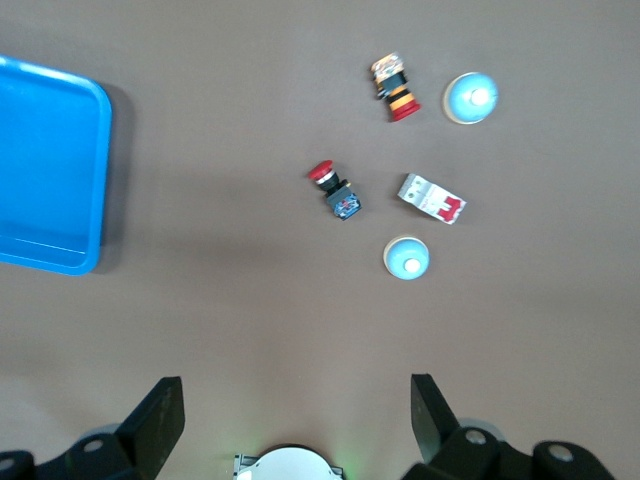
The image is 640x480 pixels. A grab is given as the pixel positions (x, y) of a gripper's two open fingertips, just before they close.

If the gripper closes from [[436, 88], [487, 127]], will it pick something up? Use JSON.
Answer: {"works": true}

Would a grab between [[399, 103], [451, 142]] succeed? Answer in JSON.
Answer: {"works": false, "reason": "misses"}

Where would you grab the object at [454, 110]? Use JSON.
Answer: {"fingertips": [[466, 66], [471, 131]]}

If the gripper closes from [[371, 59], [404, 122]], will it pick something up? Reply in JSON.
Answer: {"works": true}

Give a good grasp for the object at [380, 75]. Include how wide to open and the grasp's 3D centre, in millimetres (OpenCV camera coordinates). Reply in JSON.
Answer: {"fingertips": [[371, 100], [412, 78]], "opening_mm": 59, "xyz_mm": [89, -196, 498]}

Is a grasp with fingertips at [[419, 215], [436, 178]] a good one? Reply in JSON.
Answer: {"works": true}

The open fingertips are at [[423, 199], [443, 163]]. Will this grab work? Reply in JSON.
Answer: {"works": false, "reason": "finger_hits_object"}

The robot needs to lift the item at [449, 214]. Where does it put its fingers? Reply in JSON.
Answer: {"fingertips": [[419, 216], [441, 179]]}

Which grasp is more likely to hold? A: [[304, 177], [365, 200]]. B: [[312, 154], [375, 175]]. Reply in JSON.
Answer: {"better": "A", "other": "slips"}

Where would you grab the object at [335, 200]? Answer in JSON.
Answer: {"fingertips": [[318, 200], [354, 176]]}

